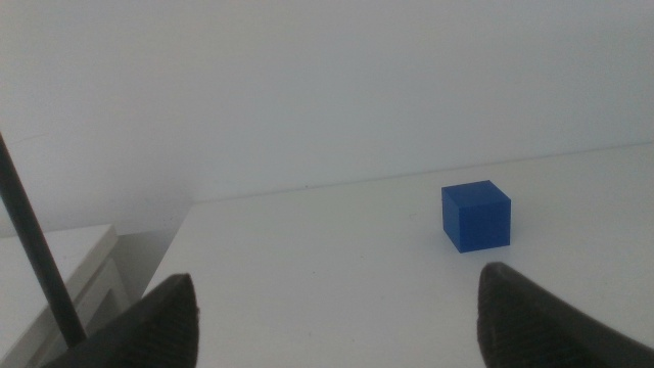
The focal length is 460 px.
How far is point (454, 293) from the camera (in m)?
0.389
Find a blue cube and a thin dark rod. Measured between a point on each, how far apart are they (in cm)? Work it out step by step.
Blue cube: pixel (477, 216), depth: about 42.4 cm
Thin dark rod: pixel (37, 245), depth: about 38.3 cm
Gap in the image plane: about 37.7 cm
Depth gap = 42.4 - 38.3 = 4.1 cm
Straight-line distance = sqrt(gap in the image plane^2 + depth gap^2) = sqrt(37.7^2 + 4.1^2) = 37.9 cm
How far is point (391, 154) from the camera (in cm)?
61.7
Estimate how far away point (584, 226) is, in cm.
45.8
